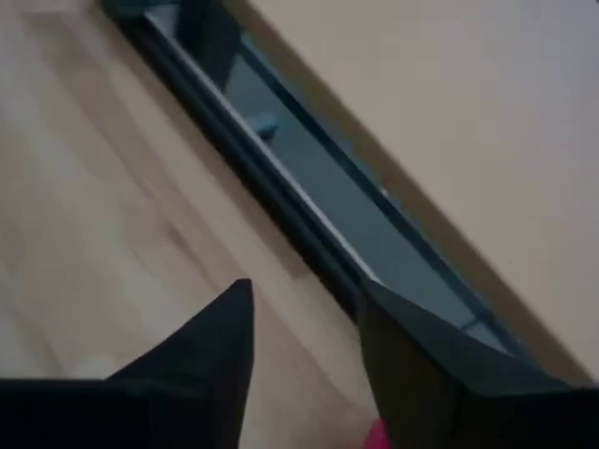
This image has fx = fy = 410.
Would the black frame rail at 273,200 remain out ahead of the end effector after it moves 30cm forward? No.
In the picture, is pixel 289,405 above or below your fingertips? Below.
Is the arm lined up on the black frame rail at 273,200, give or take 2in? Yes.
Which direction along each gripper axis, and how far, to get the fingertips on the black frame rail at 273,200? 0.3cm left, 2.7cm down and 17.8cm forward.
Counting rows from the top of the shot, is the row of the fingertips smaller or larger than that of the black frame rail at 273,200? Larger.
